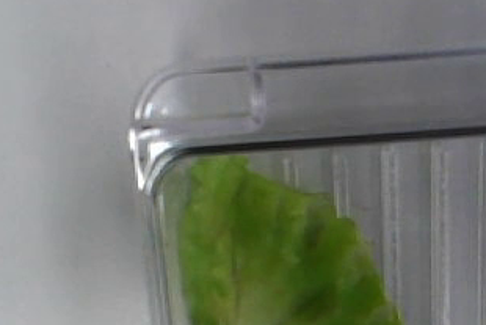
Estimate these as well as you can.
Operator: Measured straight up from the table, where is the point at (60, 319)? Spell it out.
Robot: Zero millimetres
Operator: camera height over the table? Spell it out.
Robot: One hundred seventy-one millimetres
